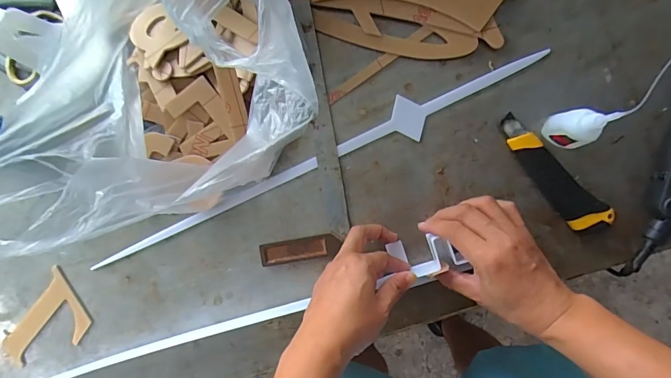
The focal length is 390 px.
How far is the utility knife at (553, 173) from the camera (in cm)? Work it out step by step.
Edges: (500, 121), (609, 224)
Physical span parallel to the image plane: about 16.6 cm
Span in pixels = sqrt((609 - 500)^2 + (224 - 121)^2) = 150 px
Depth = focal length * physical span / span in pixels = 390 * 16.6 / 150 = 43.2 cm
